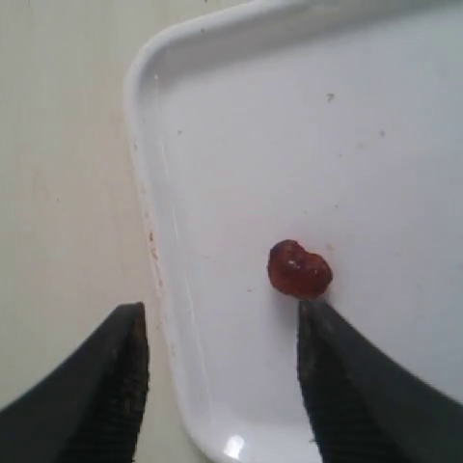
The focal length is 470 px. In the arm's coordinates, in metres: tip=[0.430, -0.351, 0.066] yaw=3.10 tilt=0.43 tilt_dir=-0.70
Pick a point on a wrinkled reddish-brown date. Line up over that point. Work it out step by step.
Wrinkled reddish-brown date: at (298, 272)
Where the gripper would land: (275, 278)
Gap right in the image ~ 0.009 m
Gap up in the image ~ 0.003 m
Image right, in the arm's axes = (cos(yaw), sin(yaw)) = (cos(3.10), sin(3.10)) = (-0.999, 0.042)
Image up, in the arm's axes = (-sin(yaw), cos(yaw)) = (-0.042, -0.999)
Move = gap right * image right + gap up * image up = 0.009 * (-0.999, 0.042) + 0.003 * (-0.042, -0.999) = (-0.009, -0.003) m
Target = tip + move = (0.430, -0.351) + (-0.009, -0.003) = (0.421, -0.354) m
Distance to move = sqrt((-0.009)**2 + (-0.003)**2) = 0.009 m
Lined up already (within 0.02 m)? 0.009 < 0.02, so yes
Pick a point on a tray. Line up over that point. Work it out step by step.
Tray: at (352, 129)
Where the gripper would land: (275, 278)
Gap right in the image ~ 0.025 m
Gap up in the image ~ 0.056 m
Image right, in the arm's axes = (cos(yaw), sin(yaw)) = (cos(3.10), sin(3.10)) = (-0.999, 0.042)
Image up, in the arm's axes = (-sin(yaw), cos(yaw)) = (-0.042, -0.999)
Move = gap right * image right + gap up * image up = 0.025 * (-0.999, 0.042) + 0.056 * (-0.042, -0.999) = (-0.027, -0.055) m
Target = tip + move = (0.430, -0.351) + (-0.027, -0.055) = (0.403, -0.406) m
Distance to move = sqrt((-0.027)**2 + (-0.055)**2) = 0.061 m
Lined up already (within 0.02 m)? 0.061 >= 0.02, so no
